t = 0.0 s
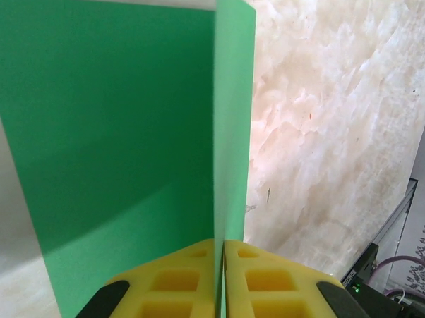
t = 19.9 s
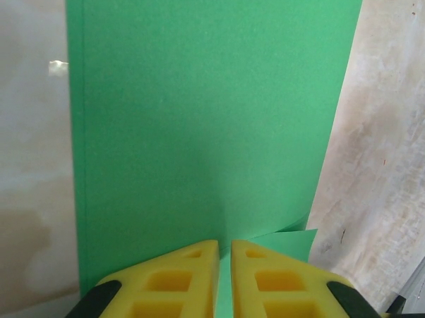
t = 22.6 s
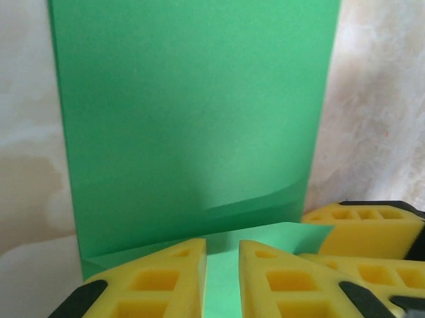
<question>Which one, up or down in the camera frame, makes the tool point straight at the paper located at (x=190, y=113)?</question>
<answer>up</answer>
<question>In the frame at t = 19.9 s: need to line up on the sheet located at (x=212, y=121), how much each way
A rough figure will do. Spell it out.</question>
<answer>left by zero centimetres, up by five centimetres</answer>
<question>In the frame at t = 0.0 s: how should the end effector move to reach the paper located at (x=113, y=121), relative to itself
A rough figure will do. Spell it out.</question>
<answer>left by four centimetres, up by four centimetres, forward by two centimetres</answer>
